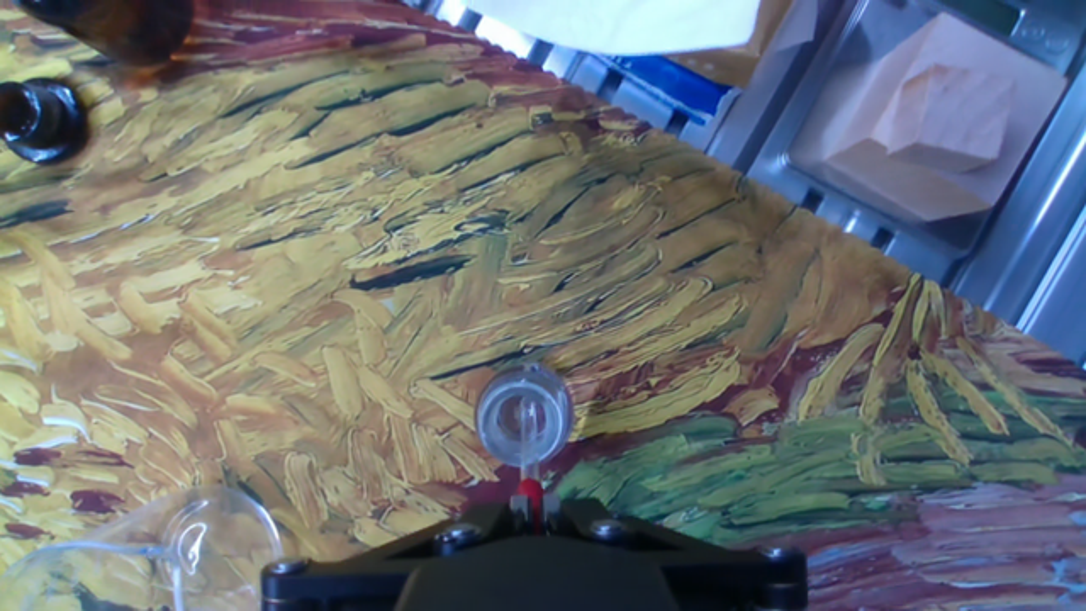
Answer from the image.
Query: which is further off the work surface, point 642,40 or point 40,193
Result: Point 642,40 is higher.
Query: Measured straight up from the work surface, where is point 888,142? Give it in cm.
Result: It's 7.9 centimeters up.
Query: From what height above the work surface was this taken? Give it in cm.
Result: The camera is at 39.5 centimeters.
